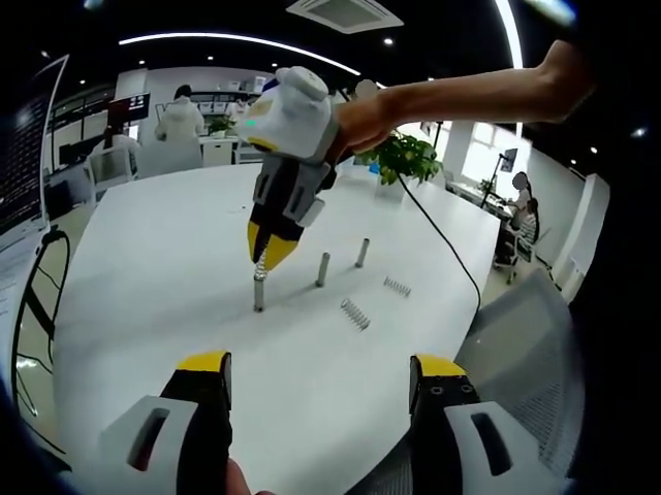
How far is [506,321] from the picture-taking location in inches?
11.27

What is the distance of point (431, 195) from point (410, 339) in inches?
50.10

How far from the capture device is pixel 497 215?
244.8 centimetres

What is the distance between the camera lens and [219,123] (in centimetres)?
271.6

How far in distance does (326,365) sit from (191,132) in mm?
2648

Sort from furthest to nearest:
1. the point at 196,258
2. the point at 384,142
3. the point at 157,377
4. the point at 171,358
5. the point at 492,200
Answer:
the point at 492,200 → the point at 384,142 → the point at 196,258 → the point at 171,358 → the point at 157,377

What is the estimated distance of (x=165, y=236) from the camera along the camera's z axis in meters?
0.385

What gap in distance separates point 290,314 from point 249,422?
16.0 centimetres

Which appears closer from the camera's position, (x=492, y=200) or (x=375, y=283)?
(x=375, y=283)

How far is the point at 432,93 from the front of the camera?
0.165m

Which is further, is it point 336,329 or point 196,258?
point 196,258

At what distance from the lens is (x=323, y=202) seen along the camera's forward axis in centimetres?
21.0

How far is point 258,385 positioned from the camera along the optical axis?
0.197 meters

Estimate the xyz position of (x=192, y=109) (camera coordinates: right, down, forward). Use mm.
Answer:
(-1448, -1610, 1642)

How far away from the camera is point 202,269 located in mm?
331

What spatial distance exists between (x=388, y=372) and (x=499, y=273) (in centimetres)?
323.7

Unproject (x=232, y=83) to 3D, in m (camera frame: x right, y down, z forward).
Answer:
(-2.331, -4.393, 3.812)

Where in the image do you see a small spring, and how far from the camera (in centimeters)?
[260, 270], 25.3 centimeters
